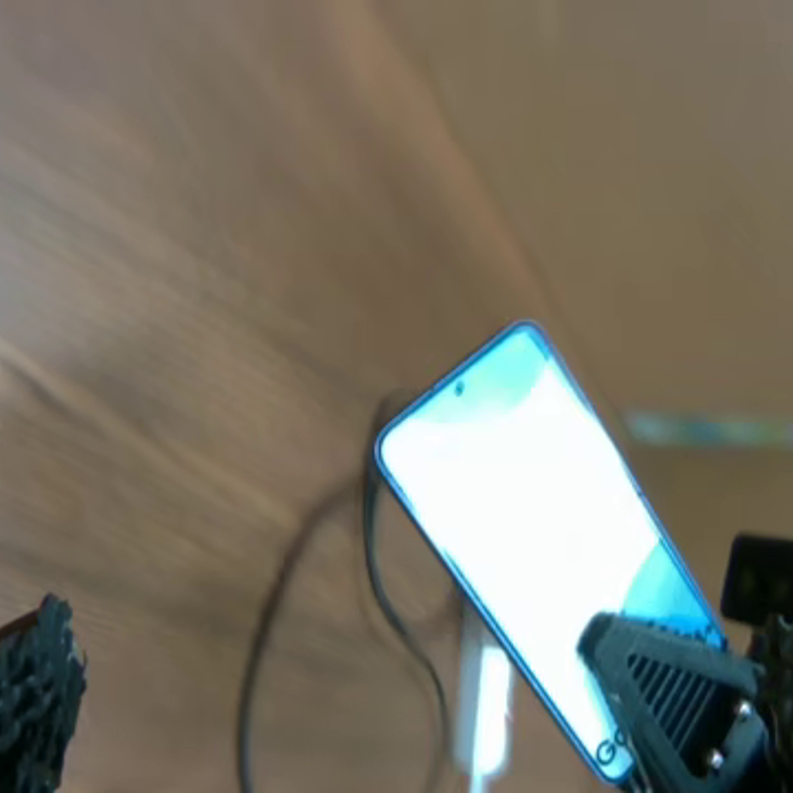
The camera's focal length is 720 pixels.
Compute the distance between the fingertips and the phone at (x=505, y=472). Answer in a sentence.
It's 159 mm.
